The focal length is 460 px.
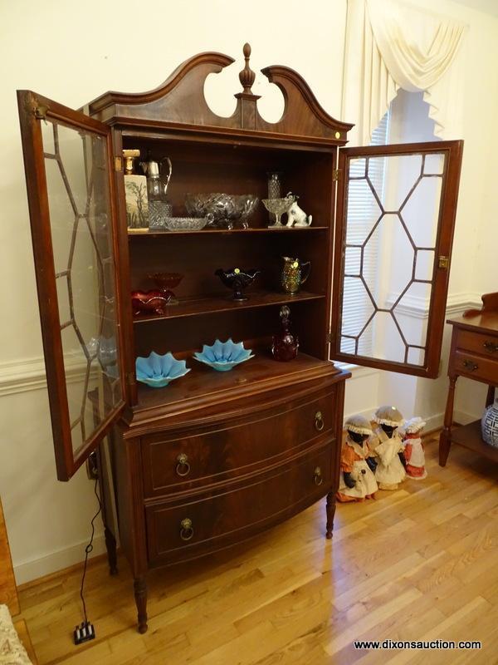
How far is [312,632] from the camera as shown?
1689mm

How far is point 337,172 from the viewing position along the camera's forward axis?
1.88m

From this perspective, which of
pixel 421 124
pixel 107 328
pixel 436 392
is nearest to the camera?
pixel 107 328

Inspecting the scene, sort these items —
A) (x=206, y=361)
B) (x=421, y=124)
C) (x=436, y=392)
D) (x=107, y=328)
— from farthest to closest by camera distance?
(x=436, y=392)
(x=421, y=124)
(x=206, y=361)
(x=107, y=328)

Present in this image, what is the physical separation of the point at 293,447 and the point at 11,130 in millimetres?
1542

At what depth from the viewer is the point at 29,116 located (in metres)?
1.02

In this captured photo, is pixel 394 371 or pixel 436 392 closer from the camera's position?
pixel 394 371

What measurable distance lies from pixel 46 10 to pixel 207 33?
1.99ft

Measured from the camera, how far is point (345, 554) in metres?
2.07

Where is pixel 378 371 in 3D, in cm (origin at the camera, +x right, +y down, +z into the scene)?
(81, 25, 287)

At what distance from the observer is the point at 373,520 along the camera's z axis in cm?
228

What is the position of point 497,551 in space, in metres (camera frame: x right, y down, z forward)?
(1.13, 0.99, 2.08)

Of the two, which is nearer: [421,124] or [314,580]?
[314,580]

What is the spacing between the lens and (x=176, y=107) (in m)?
1.45

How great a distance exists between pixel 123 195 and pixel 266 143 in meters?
0.58

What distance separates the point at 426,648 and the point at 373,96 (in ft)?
7.68

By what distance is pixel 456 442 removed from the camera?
268cm

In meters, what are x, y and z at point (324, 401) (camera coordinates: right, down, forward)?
(0.32, 0.29, 1.94)

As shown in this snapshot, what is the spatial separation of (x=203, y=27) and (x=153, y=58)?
260 mm

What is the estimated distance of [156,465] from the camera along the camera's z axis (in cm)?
158

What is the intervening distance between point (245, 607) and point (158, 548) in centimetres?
46

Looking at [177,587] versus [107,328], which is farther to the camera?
[177,587]

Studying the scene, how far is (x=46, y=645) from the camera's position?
1658 millimetres
